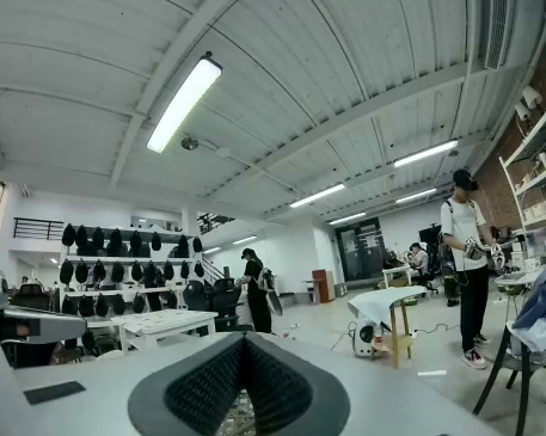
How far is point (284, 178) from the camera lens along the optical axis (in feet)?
12.395

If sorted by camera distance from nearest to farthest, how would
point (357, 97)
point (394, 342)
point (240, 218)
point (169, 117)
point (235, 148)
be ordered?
point (394, 342) < point (169, 117) < point (357, 97) < point (235, 148) < point (240, 218)

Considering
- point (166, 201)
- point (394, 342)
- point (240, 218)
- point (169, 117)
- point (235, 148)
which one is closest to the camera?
point (394, 342)

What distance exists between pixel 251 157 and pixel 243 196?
55.91 inches

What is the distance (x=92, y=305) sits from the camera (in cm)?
134.0

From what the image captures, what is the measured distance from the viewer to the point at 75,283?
1.296 m

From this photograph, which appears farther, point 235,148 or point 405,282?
point 405,282

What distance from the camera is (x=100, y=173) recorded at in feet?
7.412

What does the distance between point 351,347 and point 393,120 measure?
3.199 m

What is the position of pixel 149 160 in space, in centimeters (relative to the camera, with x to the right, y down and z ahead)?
(-184.7, -94.8, 240.4)

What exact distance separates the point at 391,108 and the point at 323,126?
0.903 meters

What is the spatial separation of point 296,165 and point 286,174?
33.4 centimetres

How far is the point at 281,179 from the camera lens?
369.6cm

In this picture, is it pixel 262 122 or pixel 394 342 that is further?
pixel 262 122

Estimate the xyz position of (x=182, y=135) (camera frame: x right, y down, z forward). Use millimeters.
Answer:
(-1152, -1126, 2158)

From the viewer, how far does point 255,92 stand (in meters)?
1.854

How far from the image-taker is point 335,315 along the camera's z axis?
10.892 ft

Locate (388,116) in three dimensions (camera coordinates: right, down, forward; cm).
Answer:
(170.5, -150.5, 238.3)

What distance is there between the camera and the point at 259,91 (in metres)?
1.852

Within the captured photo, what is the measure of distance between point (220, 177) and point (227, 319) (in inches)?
101.63

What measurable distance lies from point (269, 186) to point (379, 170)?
241.1 centimetres

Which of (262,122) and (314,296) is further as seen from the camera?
(314,296)

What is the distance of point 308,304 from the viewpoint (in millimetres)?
4839
